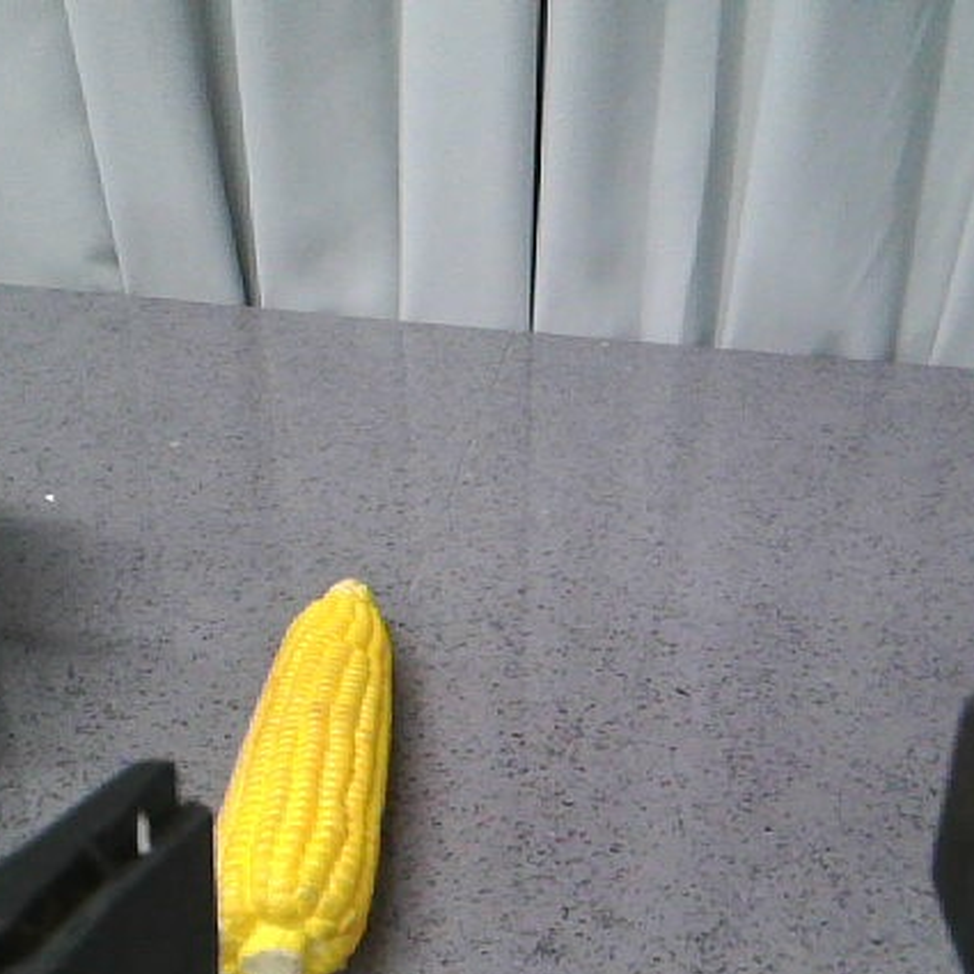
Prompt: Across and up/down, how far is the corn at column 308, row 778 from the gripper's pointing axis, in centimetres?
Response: left by 7.7cm, down by 12.2cm

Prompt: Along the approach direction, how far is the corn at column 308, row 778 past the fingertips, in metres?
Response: 0.196m

